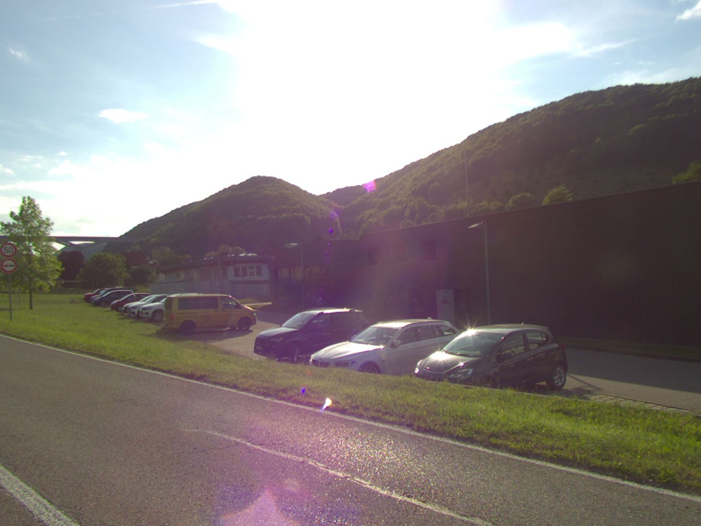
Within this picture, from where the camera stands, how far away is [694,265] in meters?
17.8

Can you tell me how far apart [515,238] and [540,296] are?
2858 millimetres

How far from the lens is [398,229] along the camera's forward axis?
30265 millimetres

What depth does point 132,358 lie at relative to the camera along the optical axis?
30.2ft

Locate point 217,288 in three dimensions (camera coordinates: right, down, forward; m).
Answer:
(-17.16, 3.18, 61.83)

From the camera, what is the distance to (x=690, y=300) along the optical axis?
58.9 ft

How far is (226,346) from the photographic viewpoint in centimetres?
2046

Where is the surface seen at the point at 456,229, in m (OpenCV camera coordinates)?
(5.60, -1.72, 26.49)

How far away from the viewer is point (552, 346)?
11.6 metres

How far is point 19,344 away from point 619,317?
807 inches

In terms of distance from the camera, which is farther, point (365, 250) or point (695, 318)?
point (365, 250)

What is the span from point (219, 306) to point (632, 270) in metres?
18.3

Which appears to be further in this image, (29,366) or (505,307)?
(505,307)

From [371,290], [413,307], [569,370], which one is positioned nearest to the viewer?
[569,370]

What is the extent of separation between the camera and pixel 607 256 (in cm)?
2017

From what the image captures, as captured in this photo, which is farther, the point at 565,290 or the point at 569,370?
the point at 565,290

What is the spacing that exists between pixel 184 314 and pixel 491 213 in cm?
1587

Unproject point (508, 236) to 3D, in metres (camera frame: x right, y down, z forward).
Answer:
(7.47, -1.18, 23.85)

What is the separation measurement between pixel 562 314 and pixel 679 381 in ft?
31.3

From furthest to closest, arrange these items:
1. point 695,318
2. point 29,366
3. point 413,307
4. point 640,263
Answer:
point 413,307
point 640,263
point 695,318
point 29,366

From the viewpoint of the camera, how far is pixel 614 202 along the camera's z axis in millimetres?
19924

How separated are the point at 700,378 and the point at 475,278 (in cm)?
1311

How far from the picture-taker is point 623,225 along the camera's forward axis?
64.7ft
